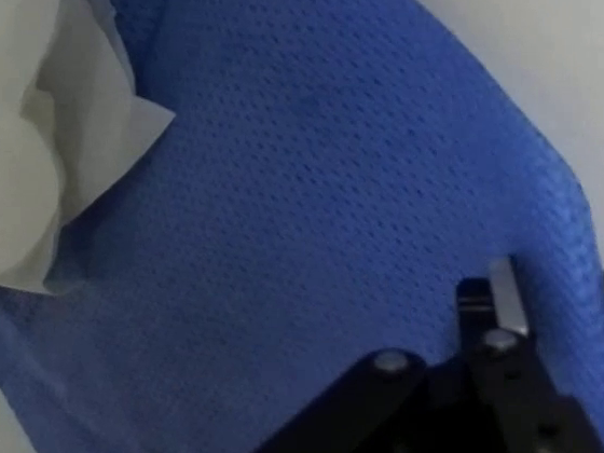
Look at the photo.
Question: Of the two, the spot at pixel column 60, row 449 and the spot at pixel column 168, row 39, which is closest to the camera?
a. the spot at pixel column 60, row 449
b. the spot at pixel column 168, row 39
Answer: b

Question: Which of these is closer to the viewer: the spot at pixel column 38, row 302 or the spot at pixel column 285, row 123?
a. the spot at pixel column 38, row 302
b. the spot at pixel column 285, row 123
Answer: b

Question: Tell me how far it is between the spot at pixel column 38, row 302 and the spot at pixel column 424, row 216.
a. 299 millimeters
b. 175 millimeters
Answer: b

Question: Estimate the distance between the camera and the spot at pixel column 424, row 216.
a. 73 millimeters
b. 183 millimeters
c. 116 millimeters
Answer: b

Question: From the camera, how far is the spot at pixel column 343, row 67?
a. 347 millimeters
b. 185 millimeters
Answer: b

Question: i need the depth for the spot at pixel column 481, row 168
a. 417 millimeters
b. 264 millimeters
c. 168 millimeters
d. 658 millimeters
Answer: c

